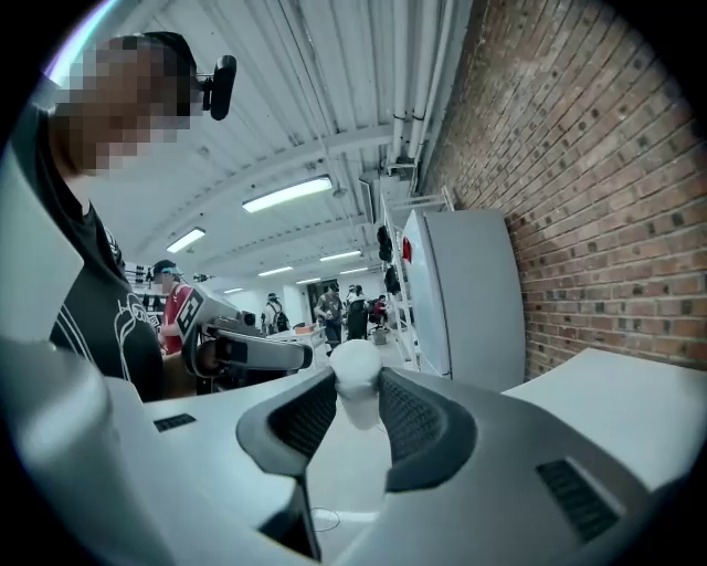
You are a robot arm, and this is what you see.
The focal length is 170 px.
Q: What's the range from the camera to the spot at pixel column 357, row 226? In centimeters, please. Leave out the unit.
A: 346.6
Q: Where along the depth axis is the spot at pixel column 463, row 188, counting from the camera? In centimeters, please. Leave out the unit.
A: 119.7
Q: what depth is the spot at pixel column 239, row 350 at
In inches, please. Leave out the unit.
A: 5.7
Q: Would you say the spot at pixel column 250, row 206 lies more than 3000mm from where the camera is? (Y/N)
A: N.
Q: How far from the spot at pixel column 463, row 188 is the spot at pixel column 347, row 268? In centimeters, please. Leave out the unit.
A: 306.9
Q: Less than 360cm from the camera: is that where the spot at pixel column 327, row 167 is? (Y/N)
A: Y.
